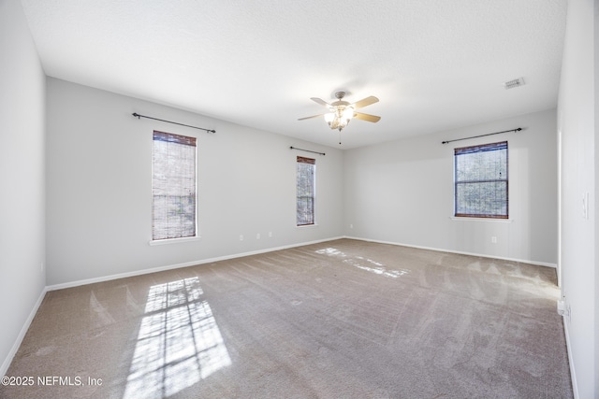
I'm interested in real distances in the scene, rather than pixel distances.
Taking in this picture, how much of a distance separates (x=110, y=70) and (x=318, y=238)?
18.3ft

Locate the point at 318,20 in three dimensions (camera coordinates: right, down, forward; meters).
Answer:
(0.17, -1.64, 2.21)

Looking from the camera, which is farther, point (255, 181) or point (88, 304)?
point (255, 181)

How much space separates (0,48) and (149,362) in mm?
2510

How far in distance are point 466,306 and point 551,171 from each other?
3.48 m

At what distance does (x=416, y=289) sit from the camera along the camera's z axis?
11.0 feet

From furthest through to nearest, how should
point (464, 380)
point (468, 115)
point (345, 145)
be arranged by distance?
point (345, 145), point (468, 115), point (464, 380)

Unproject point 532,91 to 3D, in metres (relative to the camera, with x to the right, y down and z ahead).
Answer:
(3.47, -1.62, 3.62)

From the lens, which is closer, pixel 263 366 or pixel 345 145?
pixel 263 366

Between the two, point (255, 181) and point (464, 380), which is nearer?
point (464, 380)

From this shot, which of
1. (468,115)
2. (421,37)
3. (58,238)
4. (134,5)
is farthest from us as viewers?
(468,115)

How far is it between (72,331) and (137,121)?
10.0 feet

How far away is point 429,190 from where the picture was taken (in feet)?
19.3

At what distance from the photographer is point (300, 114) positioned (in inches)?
183

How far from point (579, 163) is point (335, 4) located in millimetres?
2035

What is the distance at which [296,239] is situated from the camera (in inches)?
250

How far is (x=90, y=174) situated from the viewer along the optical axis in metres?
3.53

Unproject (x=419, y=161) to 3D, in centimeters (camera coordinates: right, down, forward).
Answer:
(299, -96, 604)

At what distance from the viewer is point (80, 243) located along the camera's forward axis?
345 cm

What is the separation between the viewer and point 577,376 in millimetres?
1473

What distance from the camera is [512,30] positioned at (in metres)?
2.31

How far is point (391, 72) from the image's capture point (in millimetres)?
3074

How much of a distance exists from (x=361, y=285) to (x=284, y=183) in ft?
10.9
